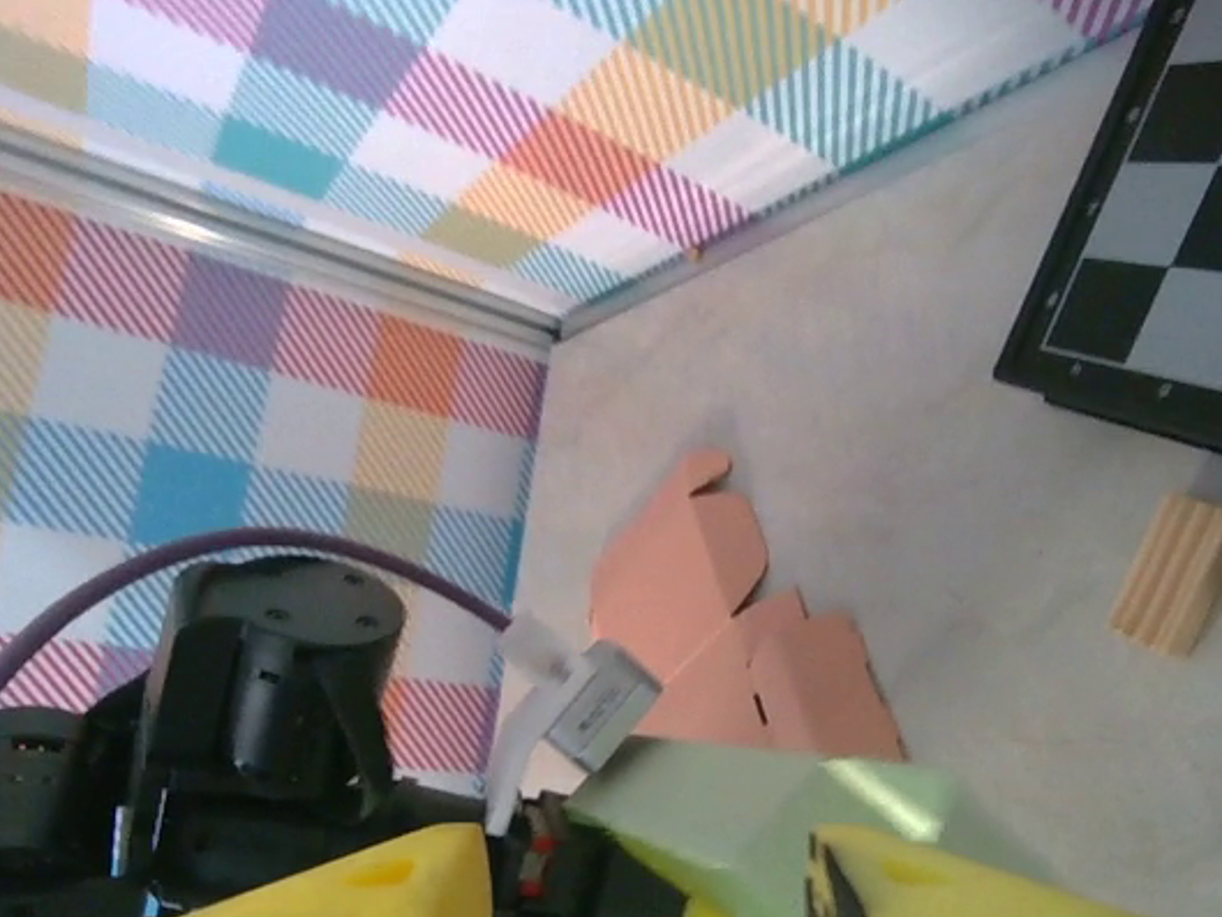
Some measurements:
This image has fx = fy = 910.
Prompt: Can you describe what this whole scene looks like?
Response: A pale work surface is bordered by walls covered in a colourful checked and striped pattern. Yellow gripper fingers are at the bottom edge near a pale green object, with black robotic equipment at the lower left. A flattened pinkish cardboard piece, a wooden piece and a black-and-white checkered board are on the surface.

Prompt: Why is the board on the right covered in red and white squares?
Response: Its squares are black and white, not red.

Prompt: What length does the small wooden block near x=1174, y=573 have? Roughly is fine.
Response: 6 cm.

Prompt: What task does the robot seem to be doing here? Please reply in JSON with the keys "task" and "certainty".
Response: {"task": "possibly handling a pale green object near a flattened piece of cardboard", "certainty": "low"}

